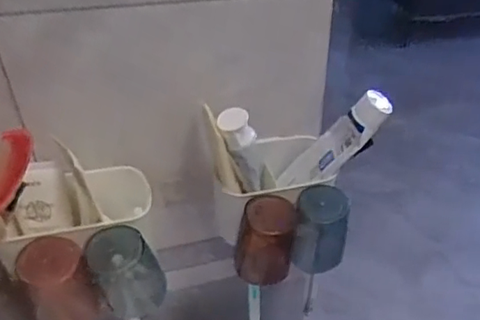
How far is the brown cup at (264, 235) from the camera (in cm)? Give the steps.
Endpoints: (271, 194), (258, 286)
Actual size ~ 9.7 cm
Apparent size = sqrt((271 - 258)**2 + (286 - 194)**2) = 93 px
Focal length ~ 550 px
Depth = focal length * actual size / apparent size = 550 * 9.7 / 93 = 57.4 cm
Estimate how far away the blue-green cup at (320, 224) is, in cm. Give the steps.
Endpoints: (324, 184), (317, 274)
Actual size ~ 9.7 cm
Apparent size = sqrt((324 - 317)**2 + (274 - 184)**2) = 90 px
Depth = focal length * actual size / apparent size = 550 * 9.7 / 90 = 59.3 cm
